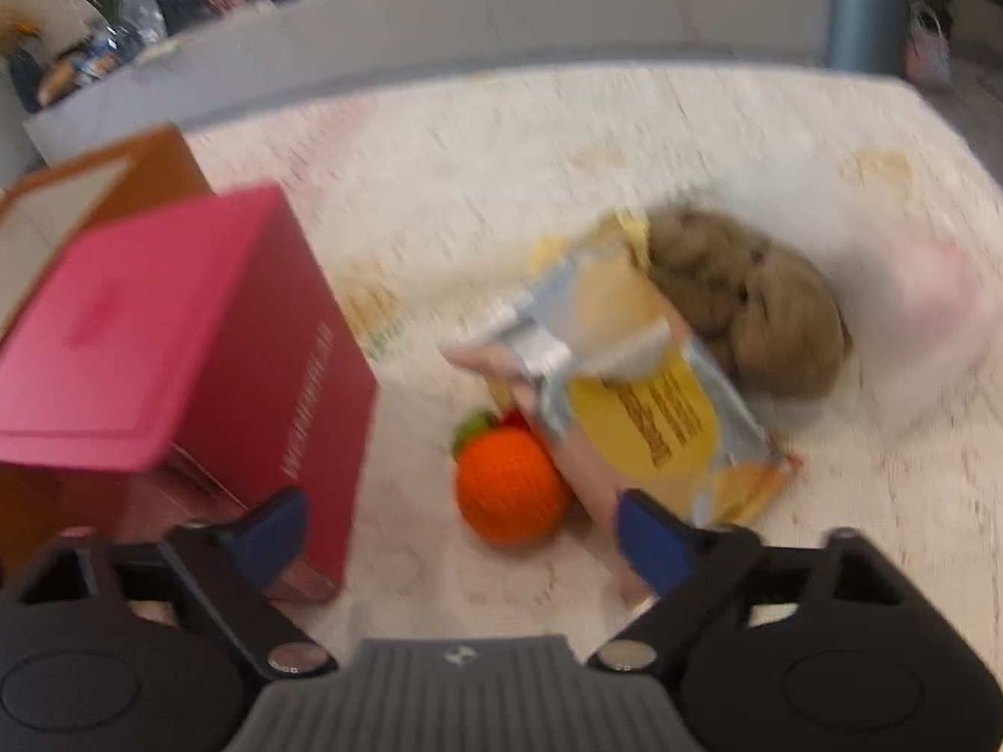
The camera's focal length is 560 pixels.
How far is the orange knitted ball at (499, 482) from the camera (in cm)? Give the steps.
Physical span ≈ 3.7 cm
Edge pixels: (458, 508), (548, 454)
Span in pixels = √((548 − 458)² + (508 − 454)²) = 105 px
Depth = focal length × physical span ÷ span in pixels = 560 × 3.7 ÷ 105 = 19.7 cm
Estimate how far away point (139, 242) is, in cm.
17.9
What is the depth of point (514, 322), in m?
0.204
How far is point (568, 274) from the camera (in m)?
0.209
